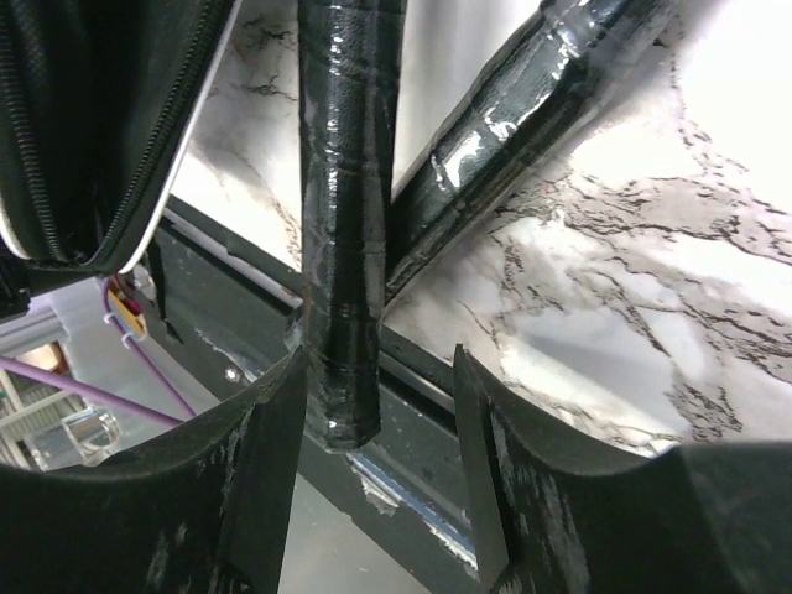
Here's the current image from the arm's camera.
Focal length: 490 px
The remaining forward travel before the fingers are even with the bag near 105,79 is 7 centimeters.
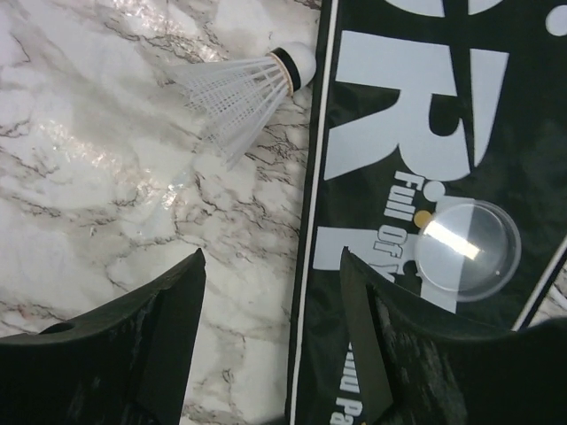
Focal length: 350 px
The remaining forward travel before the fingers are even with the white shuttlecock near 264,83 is 11 centimeters.
